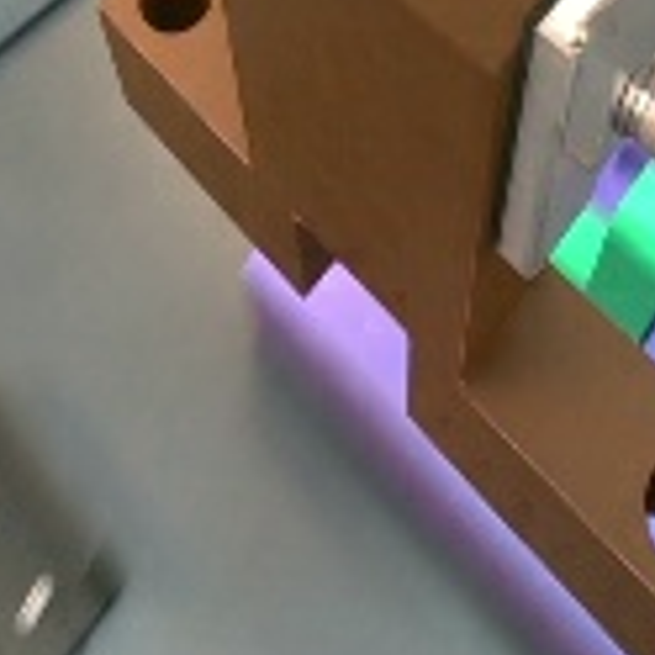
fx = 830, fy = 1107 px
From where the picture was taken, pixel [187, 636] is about 15.7 in away.
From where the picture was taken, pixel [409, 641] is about 15.6 in away.
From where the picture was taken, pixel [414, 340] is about 6.6 in away.
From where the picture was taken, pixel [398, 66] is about 4.6 in away.
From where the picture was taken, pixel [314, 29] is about 5.2 in away.
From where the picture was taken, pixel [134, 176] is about 19.5 in away.
